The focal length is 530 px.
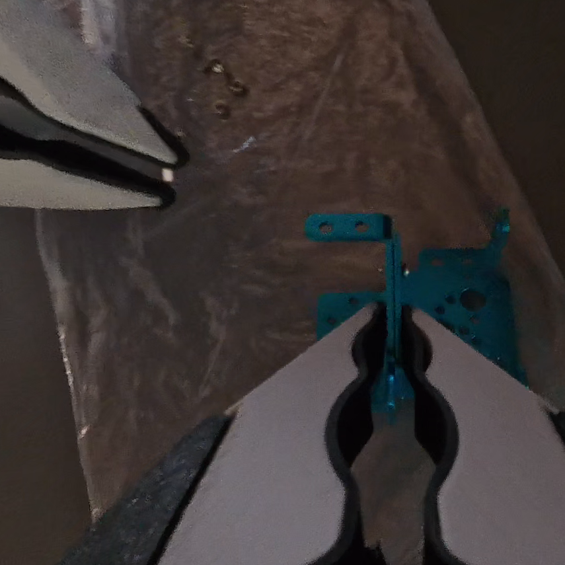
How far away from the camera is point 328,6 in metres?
0.232

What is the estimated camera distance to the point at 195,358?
0.649 ft

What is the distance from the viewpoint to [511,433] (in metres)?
0.082

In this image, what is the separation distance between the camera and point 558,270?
0.159 metres

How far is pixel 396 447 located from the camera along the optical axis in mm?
159

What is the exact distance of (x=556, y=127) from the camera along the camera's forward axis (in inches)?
6.98

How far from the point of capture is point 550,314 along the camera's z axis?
0.510 ft

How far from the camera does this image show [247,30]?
0.243 meters

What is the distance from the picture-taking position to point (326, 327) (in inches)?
6.91
